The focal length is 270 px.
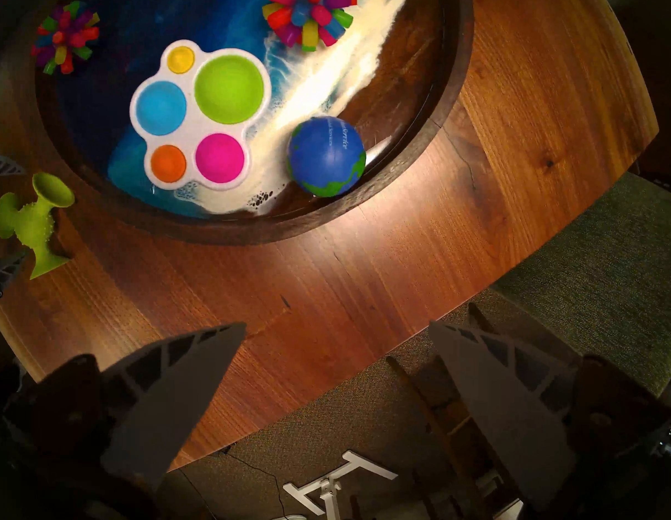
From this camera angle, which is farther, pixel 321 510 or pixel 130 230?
pixel 321 510

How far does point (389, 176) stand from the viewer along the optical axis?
230mm

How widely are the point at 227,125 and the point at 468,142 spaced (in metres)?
0.247

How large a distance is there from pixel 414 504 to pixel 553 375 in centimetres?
248.2

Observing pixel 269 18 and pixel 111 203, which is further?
pixel 111 203

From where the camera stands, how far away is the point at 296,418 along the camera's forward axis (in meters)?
1.281

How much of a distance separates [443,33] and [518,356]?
0.978 feet

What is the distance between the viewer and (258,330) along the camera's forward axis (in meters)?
0.305

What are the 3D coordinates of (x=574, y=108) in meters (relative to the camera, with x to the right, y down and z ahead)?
(0.313, -0.198, 0.279)

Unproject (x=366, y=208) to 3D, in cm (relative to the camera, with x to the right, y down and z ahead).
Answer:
(3.3, -5.4, 28.2)

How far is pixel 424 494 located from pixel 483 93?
210.4 cm

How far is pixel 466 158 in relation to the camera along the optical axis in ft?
0.920

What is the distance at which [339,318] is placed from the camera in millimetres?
314

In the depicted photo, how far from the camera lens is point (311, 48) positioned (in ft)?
0.652

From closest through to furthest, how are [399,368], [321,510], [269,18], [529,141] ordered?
[269,18], [529,141], [399,368], [321,510]

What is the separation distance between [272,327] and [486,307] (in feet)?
4.064

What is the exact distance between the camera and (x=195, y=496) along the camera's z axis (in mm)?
1400

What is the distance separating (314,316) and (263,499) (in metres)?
1.888

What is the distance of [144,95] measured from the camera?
202mm

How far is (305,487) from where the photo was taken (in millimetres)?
1416

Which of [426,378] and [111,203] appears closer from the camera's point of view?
[111,203]

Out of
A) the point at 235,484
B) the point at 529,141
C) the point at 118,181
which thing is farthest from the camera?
the point at 235,484

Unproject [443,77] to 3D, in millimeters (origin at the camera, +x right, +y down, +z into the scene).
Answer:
(99, -166, 221)
